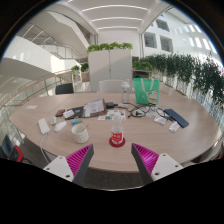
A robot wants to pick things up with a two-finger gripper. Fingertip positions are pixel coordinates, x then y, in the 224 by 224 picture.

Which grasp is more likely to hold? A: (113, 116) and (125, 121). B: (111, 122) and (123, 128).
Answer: A

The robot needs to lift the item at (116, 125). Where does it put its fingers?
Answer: [[111, 121], [123, 121]]

